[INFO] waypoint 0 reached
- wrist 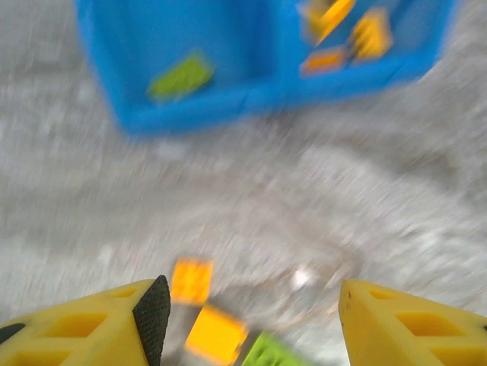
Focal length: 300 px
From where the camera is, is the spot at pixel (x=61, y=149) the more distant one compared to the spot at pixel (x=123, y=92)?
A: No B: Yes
B
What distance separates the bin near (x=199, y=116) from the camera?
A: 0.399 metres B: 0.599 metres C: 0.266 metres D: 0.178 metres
C
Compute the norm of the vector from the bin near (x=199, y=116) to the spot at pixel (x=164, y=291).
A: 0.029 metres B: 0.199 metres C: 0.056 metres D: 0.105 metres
B
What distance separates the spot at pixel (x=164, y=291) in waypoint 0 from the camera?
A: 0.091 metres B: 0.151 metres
A
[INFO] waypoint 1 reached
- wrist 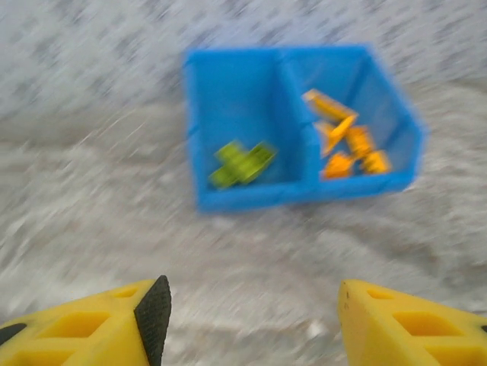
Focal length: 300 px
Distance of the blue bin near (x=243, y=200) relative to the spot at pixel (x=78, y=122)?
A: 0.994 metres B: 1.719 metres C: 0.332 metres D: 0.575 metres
C
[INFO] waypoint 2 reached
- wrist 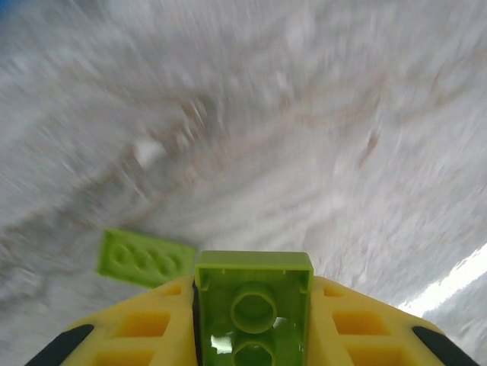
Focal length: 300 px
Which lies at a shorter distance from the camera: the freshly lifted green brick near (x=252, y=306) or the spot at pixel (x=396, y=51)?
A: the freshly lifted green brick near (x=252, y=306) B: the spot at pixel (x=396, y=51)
A
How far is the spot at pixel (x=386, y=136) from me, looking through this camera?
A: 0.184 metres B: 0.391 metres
A
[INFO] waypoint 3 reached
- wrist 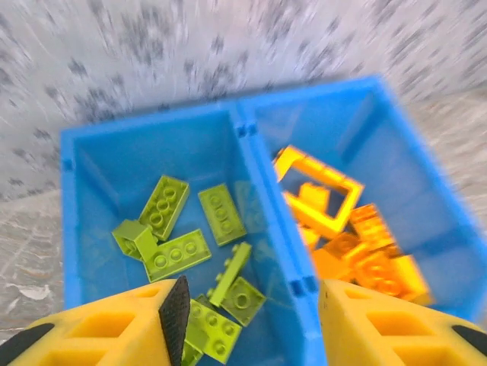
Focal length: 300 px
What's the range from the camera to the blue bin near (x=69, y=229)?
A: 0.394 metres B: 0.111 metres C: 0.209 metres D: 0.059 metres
C
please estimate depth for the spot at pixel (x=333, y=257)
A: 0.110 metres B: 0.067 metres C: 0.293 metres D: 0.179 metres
C
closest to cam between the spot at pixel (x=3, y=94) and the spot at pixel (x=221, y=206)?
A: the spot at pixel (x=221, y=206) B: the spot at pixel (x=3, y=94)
B
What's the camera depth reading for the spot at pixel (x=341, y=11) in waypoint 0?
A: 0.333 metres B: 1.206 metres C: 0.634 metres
A
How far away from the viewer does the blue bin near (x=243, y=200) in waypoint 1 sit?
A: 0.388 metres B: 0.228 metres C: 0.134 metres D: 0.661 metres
A
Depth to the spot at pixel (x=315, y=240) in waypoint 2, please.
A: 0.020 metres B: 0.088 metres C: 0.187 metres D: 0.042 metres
C
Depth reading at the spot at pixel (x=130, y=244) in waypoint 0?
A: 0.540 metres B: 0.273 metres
B
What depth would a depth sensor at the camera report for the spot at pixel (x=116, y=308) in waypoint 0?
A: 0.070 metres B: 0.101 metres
A
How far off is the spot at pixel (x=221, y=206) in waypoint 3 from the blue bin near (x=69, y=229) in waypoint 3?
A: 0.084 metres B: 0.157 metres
B
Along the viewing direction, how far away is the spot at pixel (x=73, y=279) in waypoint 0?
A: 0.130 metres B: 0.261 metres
B
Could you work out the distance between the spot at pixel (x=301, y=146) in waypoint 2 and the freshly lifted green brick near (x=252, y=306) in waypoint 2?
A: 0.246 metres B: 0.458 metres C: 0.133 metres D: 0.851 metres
C
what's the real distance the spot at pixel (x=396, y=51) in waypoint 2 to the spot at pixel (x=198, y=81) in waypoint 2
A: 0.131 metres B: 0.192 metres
A
